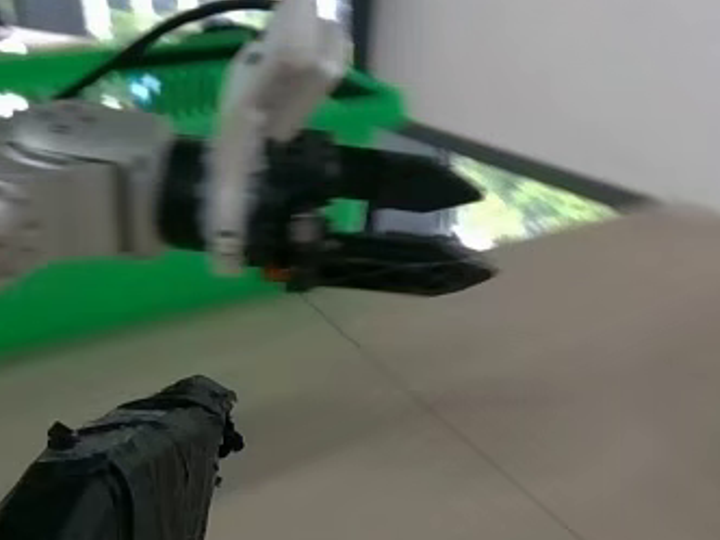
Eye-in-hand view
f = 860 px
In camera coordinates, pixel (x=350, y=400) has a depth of 466 millimeters.
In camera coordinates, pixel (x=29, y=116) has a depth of 348 millimeters.
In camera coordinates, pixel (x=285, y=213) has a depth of 345 millimeters.
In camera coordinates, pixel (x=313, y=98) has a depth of 326 millimeters.
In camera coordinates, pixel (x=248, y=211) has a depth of 340 millimeters.
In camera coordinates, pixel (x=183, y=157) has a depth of 357 millimeters.
